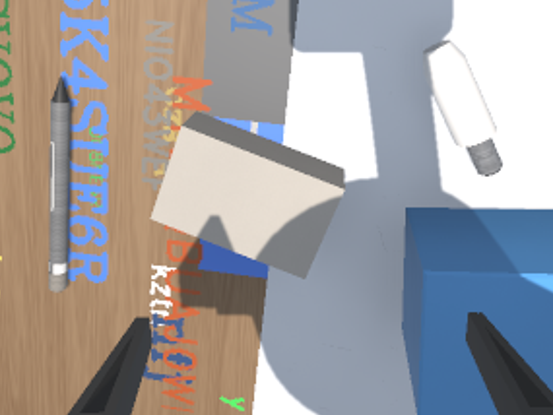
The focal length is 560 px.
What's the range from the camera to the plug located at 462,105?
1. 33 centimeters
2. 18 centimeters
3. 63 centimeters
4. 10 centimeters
2
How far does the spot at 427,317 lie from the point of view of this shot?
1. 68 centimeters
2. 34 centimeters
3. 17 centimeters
3
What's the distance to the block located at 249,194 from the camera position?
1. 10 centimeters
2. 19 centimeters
2
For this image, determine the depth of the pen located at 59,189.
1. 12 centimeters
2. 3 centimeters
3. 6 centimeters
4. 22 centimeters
4
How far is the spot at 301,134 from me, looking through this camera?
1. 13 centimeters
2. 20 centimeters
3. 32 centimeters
2
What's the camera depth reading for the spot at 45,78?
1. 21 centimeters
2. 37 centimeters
1
